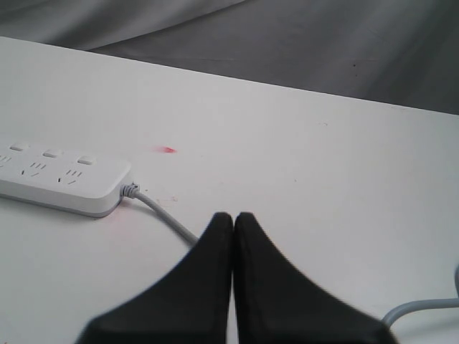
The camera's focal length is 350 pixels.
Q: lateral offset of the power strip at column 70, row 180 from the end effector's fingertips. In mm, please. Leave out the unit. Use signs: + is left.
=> 161
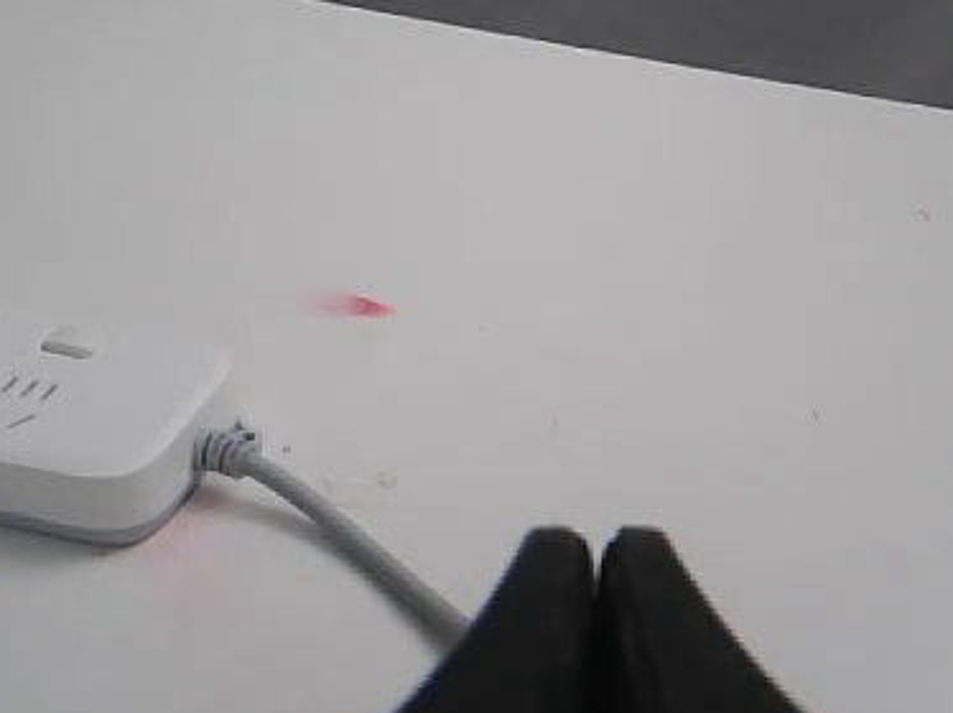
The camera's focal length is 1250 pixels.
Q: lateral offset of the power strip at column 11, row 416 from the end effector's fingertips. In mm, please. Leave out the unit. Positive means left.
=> 163
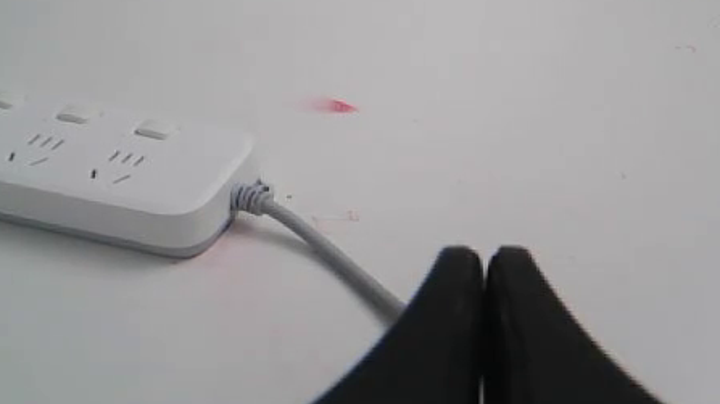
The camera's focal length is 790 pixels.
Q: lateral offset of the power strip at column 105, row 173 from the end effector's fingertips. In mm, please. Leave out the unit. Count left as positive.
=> 167
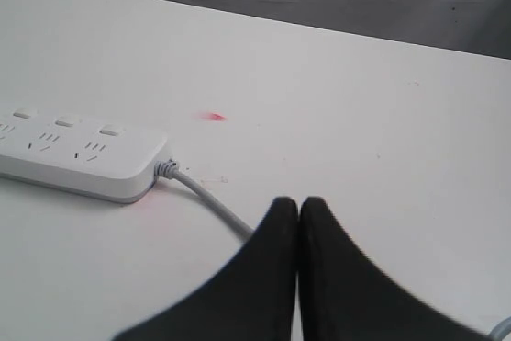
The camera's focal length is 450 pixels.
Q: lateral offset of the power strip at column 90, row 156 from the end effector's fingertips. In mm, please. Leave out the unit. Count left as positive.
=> 161
